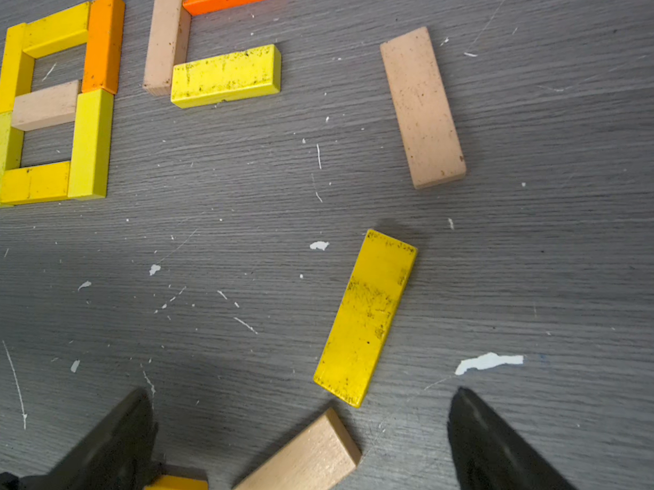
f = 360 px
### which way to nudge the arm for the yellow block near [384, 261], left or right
Right

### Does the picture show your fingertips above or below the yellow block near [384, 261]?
Below

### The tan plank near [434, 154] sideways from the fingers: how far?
Right: 7.1 cm

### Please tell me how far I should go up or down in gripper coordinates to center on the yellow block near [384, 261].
Down: 3.4 cm

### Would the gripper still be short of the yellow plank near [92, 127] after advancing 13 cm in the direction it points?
Yes

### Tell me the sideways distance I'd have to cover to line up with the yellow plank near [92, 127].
Left: 19.4 cm

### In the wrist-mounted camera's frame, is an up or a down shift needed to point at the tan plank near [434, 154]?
Up

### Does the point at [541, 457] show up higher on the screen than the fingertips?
No

